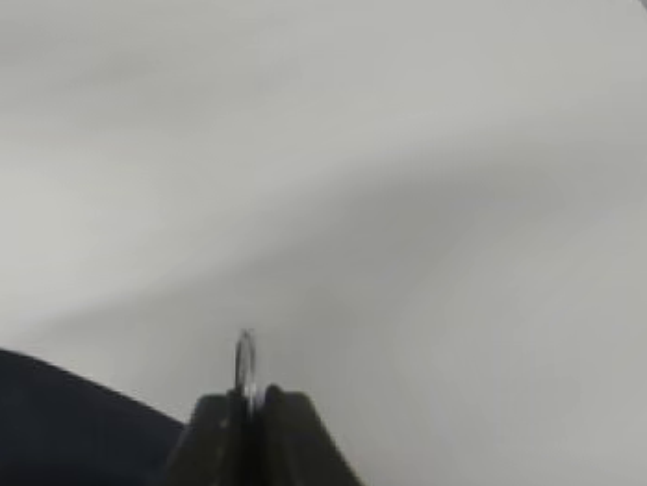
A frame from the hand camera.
**Question:** distance camera the spot at (78, 112)
In millimetres, please.
**Answer:** 427

**Question:** Camera distance of the spot at (65, 119)? In millimetres, please.
**Answer:** 425

**Question:** Depth reading at the spot at (392, 273)? In millimetres, please.
**Answer:** 376

**Question:** How far apart are the spot at (393, 186) and the spot at (431, 164) in real space, point to point? In millimetres, please.
**Answer:** 20

**Question:** Where along the depth axis is the spot at (210, 277), counting from the camera? In millimetres, please.
**Answer:** 379

**Question:** At what distance from the camera does the spot at (431, 164) appear? In millimetres, please.
**Answer:** 404

**Question:** Find the depth of the spot at (88, 290). In millimetres, please.
**Answer:** 377

**Question:** I'd like the distance from the camera to the spot at (393, 186). In millimetres, please.
**Answer:** 399

